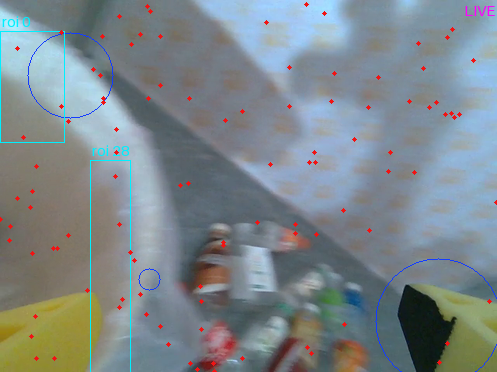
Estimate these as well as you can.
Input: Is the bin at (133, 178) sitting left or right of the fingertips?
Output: left
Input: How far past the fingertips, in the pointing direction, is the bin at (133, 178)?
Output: 11.4 cm
